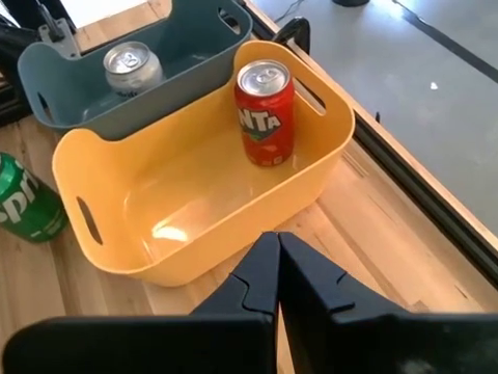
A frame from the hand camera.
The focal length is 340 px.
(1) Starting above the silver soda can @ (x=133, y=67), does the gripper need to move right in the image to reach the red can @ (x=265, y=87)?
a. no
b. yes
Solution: b
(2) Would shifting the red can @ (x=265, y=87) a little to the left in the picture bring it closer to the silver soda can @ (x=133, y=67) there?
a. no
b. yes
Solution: b
